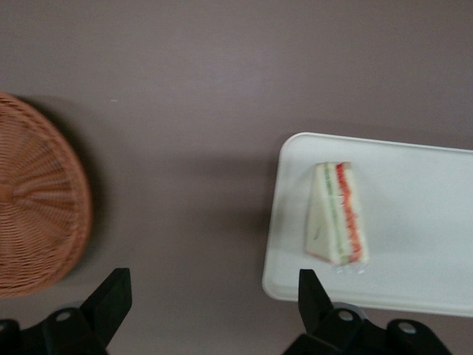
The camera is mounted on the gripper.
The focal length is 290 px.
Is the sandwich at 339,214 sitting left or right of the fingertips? right
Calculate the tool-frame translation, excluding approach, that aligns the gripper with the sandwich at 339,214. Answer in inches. right by 5.6in; down by 0.9in
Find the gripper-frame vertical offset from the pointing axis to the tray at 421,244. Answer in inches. down by 3.6in
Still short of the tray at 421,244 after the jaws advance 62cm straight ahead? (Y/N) N
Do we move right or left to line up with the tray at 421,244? right
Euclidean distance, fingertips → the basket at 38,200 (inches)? 15.0in
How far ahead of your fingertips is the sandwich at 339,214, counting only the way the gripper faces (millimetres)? 199mm
